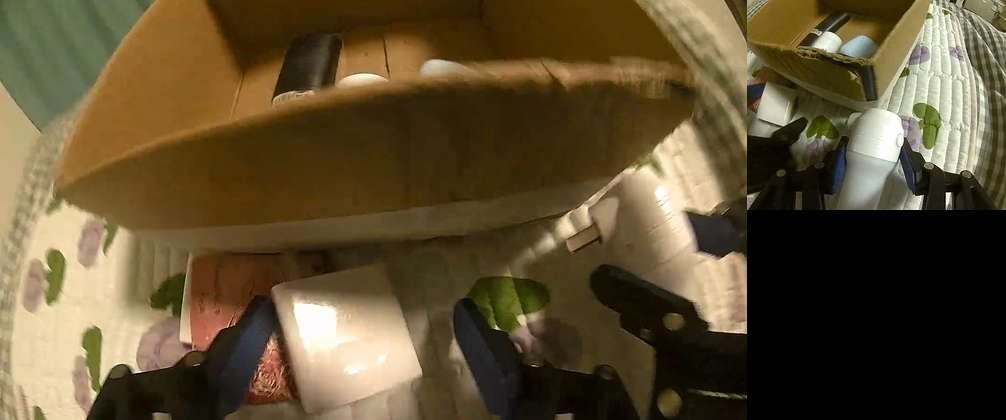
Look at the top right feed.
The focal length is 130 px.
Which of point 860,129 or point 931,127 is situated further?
point 931,127

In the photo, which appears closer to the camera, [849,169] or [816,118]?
[849,169]

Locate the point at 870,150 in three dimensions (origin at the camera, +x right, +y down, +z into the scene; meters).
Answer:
(-0.004, 0.030, 0.085)

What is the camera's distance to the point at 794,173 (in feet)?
0.208

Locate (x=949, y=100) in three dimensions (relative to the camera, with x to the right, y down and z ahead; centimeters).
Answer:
(8.5, -0.5, 13.9)

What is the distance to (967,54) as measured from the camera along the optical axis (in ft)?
0.587

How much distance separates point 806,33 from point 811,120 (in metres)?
0.178

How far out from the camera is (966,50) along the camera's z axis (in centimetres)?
18.1

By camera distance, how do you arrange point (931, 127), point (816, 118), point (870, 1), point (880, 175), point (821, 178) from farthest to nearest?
point (870, 1) > point (816, 118) > point (931, 127) > point (880, 175) > point (821, 178)

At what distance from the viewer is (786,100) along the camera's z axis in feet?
0.464

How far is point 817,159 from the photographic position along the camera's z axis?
131 mm

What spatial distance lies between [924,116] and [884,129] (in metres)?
0.065

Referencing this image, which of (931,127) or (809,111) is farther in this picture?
(809,111)

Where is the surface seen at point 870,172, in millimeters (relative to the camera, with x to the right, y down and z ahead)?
(-4, 46, 84)

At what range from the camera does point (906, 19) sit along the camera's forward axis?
0.068 metres

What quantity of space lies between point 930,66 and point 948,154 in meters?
0.114

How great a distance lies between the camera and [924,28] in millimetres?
202

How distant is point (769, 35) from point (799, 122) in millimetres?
168

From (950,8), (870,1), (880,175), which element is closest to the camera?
(880,175)

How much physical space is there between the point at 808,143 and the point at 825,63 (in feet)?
0.381

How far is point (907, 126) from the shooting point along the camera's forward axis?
135 mm

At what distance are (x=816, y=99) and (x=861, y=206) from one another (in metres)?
0.138

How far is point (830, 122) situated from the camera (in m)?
0.151
